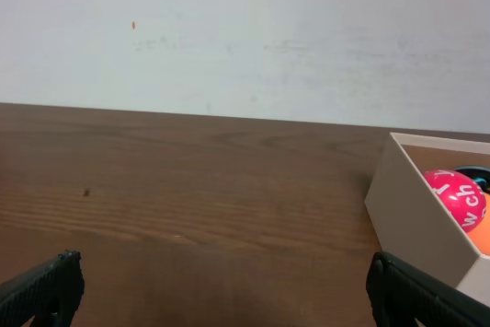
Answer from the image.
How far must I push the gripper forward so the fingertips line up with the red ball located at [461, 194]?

Approx. 14.8 cm.

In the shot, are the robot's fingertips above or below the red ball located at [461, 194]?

Below.

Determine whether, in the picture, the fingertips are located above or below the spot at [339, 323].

Above.

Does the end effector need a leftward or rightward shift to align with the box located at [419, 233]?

Right.

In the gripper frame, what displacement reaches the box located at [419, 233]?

Right by 17.2 cm; down by 9.6 cm; forward by 13.2 cm.

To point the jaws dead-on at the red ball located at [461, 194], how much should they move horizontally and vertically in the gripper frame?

Right by 20.9 cm; down by 6.7 cm.

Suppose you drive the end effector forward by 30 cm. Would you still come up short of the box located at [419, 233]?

No.

